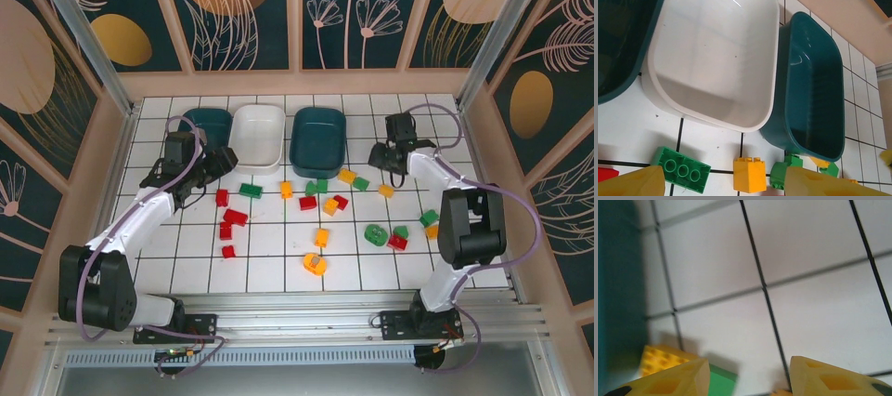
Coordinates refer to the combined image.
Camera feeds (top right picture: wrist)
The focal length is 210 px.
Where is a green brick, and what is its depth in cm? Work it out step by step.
Position in the image: (681, 169)
Endpoints: (652, 158), (706, 181)
Apparent span = sqrt((706 - 652)^2 + (181 - 158)^2) = 59 px
Real span ≈ 6.6 cm
Distance from the camera = focal length * real span / apparent span = 210 * 6.6 / 59 = 23.5 cm
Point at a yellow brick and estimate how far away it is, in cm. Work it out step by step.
Position in the image: (749, 173)
Endpoints: (749, 157), (749, 193)
Apparent span = 193 - 157 = 36 px
Real span ≈ 4.4 cm
Distance from the camera = focal length * real span / apparent span = 210 * 4.4 / 36 = 25.7 cm
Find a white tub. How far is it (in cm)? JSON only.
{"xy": [712, 51], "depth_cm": 30.8}
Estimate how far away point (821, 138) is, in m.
0.378
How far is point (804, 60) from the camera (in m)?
0.447
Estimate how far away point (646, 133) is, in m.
0.234
